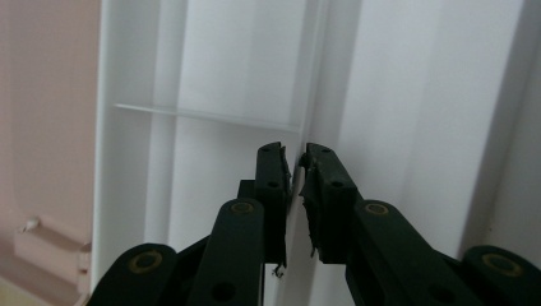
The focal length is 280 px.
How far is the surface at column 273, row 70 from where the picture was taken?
The range from the camera to the surface at column 273, row 70 is 15.1 centimeters.
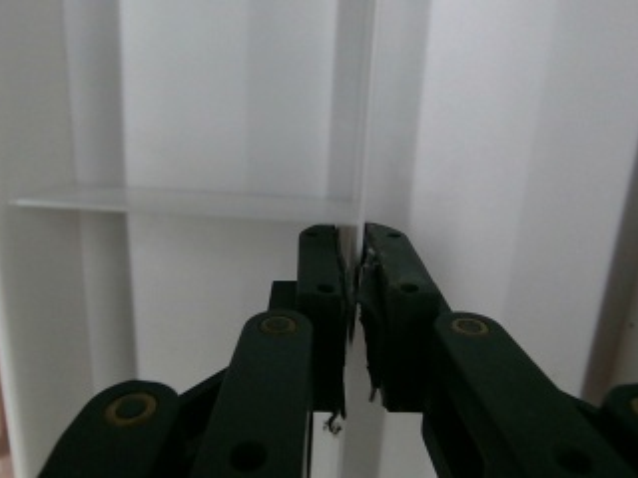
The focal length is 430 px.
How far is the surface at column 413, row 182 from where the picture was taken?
The range from the camera to the surface at column 413, row 182 is 15.1 centimeters.
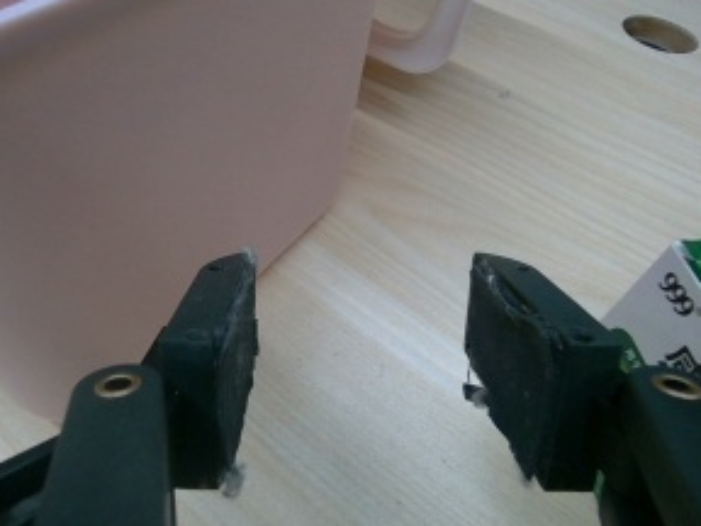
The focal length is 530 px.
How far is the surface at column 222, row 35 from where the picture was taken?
The range from the camera to the surface at column 222, row 35 is 11.4 centimeters.
